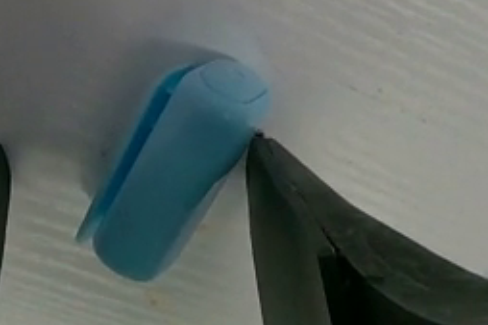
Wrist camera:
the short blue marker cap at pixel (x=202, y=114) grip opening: 2.0 cm
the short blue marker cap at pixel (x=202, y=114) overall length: 4.8 cm
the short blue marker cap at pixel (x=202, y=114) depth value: 14.1 cm
